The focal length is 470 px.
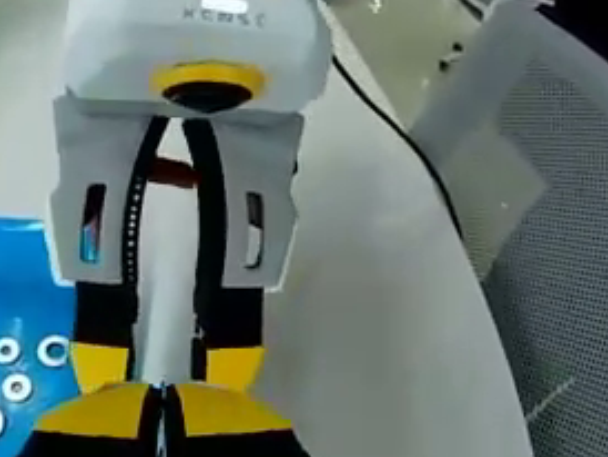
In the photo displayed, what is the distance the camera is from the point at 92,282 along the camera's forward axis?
0.482 feet

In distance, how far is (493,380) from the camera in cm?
27.4

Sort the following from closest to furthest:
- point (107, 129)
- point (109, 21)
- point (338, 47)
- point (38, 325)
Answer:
1. point (109, 21)
2. point (107, 129)
3. point (38, 325)
4. point (338, 47)

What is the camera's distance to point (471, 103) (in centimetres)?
40.0

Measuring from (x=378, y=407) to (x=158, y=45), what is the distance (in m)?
0.224

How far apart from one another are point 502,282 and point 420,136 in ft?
0.533

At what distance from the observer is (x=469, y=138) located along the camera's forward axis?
409mm

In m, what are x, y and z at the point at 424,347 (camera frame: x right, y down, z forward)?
(0.079, 0.073, 0.282)

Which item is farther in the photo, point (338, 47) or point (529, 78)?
point (338, 47)

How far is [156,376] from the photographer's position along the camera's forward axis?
0.233 m

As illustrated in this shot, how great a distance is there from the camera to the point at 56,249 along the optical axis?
14.2cm

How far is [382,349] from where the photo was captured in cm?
27.6

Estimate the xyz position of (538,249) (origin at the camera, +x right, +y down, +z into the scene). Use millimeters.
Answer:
(183, 20, 330)

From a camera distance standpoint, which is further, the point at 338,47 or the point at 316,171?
the point at 338,47

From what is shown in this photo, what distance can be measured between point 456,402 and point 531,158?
7.96 inches

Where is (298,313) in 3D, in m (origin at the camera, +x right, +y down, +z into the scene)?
(-0.002, 0.051, 0.282)

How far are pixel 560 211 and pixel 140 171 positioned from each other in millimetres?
304

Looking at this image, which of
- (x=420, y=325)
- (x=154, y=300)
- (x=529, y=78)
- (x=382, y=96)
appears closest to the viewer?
(x=154, y=300)

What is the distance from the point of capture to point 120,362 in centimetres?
15.0

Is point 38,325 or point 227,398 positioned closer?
point 227,398

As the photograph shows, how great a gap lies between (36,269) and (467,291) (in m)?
0.281

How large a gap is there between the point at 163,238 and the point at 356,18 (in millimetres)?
2911

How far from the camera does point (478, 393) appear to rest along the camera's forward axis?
0.266 meters
